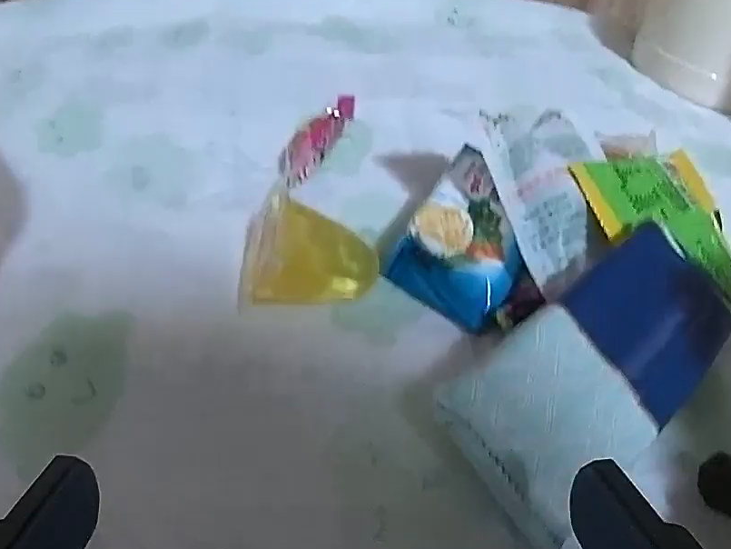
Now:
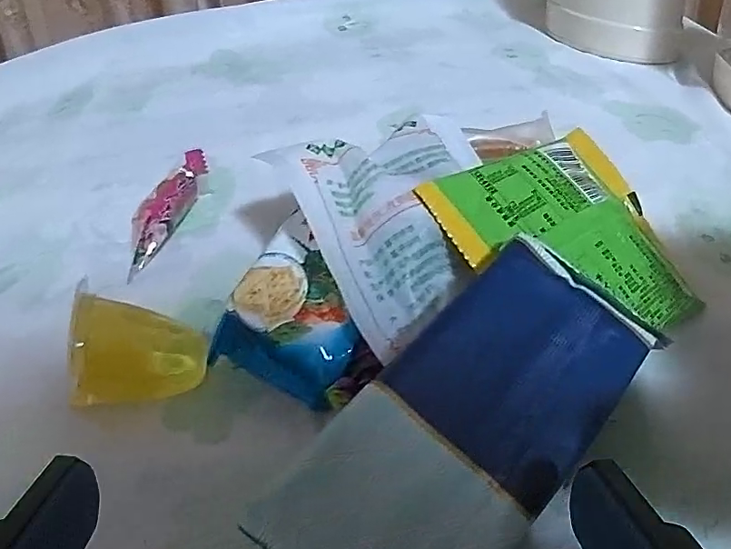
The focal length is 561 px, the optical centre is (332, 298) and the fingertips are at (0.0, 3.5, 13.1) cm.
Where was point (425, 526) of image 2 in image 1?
[591, 423]
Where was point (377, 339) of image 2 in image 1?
[537, 278]
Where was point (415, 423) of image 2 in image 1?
[586, 343]
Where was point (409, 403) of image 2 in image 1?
[582, 325]
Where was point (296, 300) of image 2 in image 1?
[465, 236]
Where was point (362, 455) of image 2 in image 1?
[546, 361]
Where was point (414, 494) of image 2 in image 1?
[586, 398]
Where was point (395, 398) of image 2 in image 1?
[572, 319]
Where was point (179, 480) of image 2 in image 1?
[350, 374]
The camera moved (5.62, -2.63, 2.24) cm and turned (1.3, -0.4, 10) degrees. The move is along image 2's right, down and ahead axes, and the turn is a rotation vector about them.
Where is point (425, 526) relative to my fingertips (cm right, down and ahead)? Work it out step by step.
In image 1: (591, 423)
Lens distortion: too large to triangulate
Estimated depth ~ 11.6 cm
Right of the camera ~ 2.1 cm
Down from the camera ~ 5.1 cm
From the fingertips = (right, down, depth) - fingertips = (2.1, 5.1, 11.6) - (0.0, 3.5, 13.1) = (2.1, 1.6, -1.5) cm
Would closing now pinch that exact spot? maybe
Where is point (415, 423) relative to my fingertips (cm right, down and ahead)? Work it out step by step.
In image 1: (586, 343)
Lens distortion: too large to triangulate
Estimated depth ~ 12.8 cm
Right of the camera = (x - centre x) * depth / focal length = (415 - 332) * 12.8 / 561 = 1.9 cm
Down from the camera = (y - centre y) * depth / focal length = (423 - 298) * 12.8 / 561 = 2.9 cm
From the fingertips = (right, down, depth) - fingertips = (1.9, 2.9, 12.8) - (0.0, 3.5, 13.1) = (1.9, -0.6, -0.3) cm
Would closing now pinch that exact spot? yes
